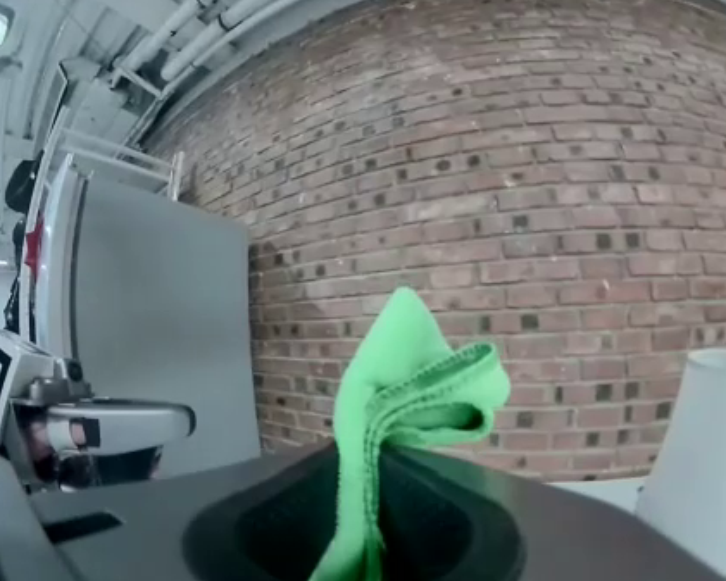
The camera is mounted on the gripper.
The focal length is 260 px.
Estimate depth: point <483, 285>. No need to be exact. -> 59 centimetres.
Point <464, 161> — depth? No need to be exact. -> 63 centimetres.
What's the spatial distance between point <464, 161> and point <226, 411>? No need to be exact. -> 97 centimetres.
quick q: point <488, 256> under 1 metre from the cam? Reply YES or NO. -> YES.
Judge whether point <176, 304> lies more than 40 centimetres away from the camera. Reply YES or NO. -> YES.
